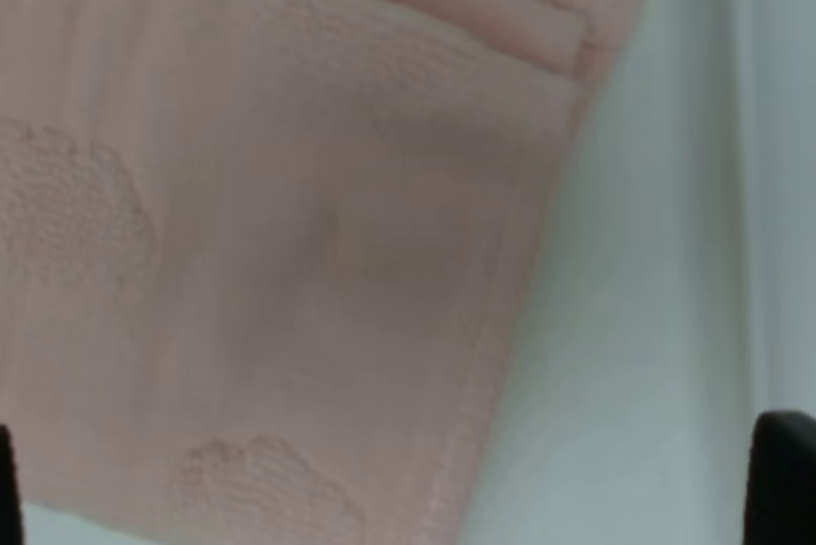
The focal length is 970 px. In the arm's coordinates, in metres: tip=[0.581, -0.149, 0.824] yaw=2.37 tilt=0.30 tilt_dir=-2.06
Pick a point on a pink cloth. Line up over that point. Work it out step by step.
Pink cloth: at (192, 219)
Going straight down, the gripper lands at: (383, 359)
Offset right in the picture ~ -0.034 m
Offset up in the picture ~ 0.025 m
Picture right, in the arm's axes = (cos(yaw), sin(yaw)) = (cos(2.37), sin(2.37)) = (-0.717, 0.697)
Picture up, in the arm's axes = (-sin(yaw), cos(yaw)) = (-0.697, -0.717)
Move = offset right * picture right + offset up * picture up = -0.034 * (-0.717, 0.697) + 0.025 * (-0.697, -0.717) = (0.007, -0.042) m
Target = tip + move = (0.581, -0.149) + (0.007, -0.042) = (0.588, -0.191) m
Distance to move = sqrt(0.007**2 + (-0.042)**2) = 0.043 m
Already lined up (within 0.02 m)? 0.043 >= 0.02, so no
